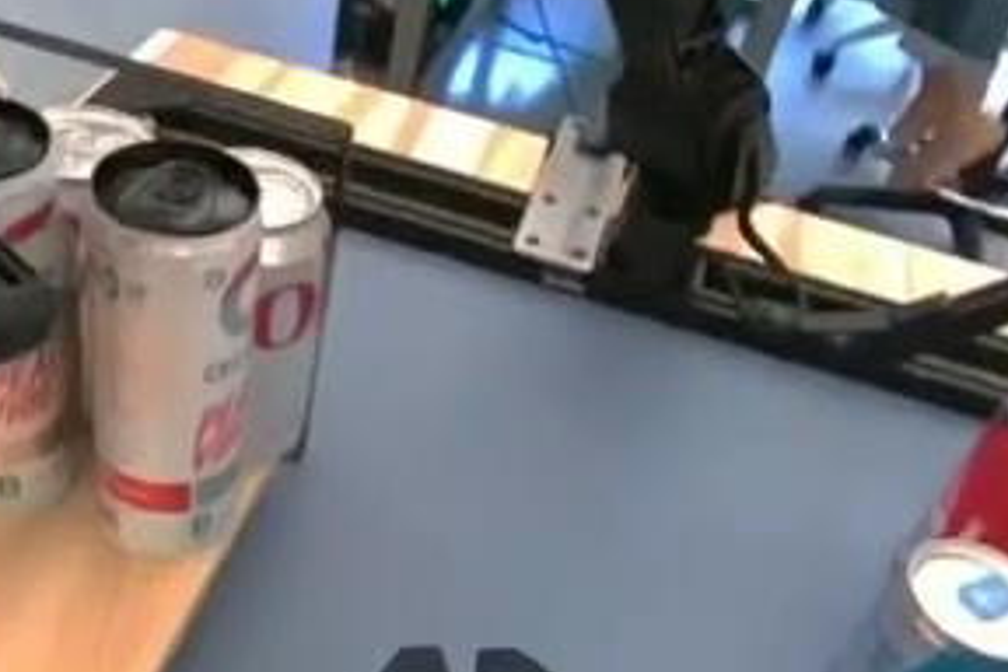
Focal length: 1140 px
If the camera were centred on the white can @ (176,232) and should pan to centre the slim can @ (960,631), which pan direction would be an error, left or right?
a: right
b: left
b
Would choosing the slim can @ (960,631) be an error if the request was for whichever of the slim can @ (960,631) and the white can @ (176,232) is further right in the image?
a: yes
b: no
b
